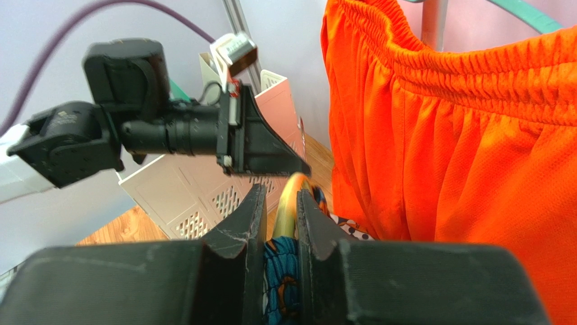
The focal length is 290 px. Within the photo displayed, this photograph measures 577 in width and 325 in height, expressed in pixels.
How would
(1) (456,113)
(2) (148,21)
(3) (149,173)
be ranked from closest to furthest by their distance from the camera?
(1) (456,113)
(3) (149,173)
(2) (148,21)

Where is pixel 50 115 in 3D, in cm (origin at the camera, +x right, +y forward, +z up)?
(-23.8, 29.3, 4.7)

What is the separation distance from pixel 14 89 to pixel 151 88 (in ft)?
1.65

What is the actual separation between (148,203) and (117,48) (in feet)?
0.87

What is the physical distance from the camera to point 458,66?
182 millimetres

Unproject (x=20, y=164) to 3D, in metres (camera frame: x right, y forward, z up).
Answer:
(-0.252, 0.275, -0.003)

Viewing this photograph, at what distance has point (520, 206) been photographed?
0.18m

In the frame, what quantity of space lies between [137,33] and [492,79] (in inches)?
27.36

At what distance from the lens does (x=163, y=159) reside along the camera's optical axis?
0.44 metres

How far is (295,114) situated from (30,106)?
1.786 ft

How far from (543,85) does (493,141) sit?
0.142 ft

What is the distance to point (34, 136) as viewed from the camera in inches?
11.30

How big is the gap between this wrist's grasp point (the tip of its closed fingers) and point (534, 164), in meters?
0.14

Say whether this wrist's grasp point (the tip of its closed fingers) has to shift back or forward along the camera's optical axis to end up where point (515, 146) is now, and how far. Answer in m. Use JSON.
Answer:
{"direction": "forward", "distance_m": 0.025}

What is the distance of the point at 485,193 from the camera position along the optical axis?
20.2cm

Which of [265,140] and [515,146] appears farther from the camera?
[265,140]

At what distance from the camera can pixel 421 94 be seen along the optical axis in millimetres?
238

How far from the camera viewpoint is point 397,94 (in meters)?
0.26

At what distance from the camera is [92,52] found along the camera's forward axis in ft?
0.83

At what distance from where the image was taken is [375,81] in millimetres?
282

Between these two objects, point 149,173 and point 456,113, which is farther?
point 149,173

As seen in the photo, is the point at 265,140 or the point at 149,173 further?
the point at 149,173

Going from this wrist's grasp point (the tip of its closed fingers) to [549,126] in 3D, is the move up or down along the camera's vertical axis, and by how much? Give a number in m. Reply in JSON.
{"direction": "up", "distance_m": 0.036}

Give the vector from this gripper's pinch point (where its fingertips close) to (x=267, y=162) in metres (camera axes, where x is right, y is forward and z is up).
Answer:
(-0.019, 0.179, 0.016)

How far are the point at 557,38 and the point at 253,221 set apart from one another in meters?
0.17

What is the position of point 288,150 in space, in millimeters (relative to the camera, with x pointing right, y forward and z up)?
(4, 332, 12)

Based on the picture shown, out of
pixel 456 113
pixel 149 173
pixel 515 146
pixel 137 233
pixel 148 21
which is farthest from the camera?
pixel 137 233
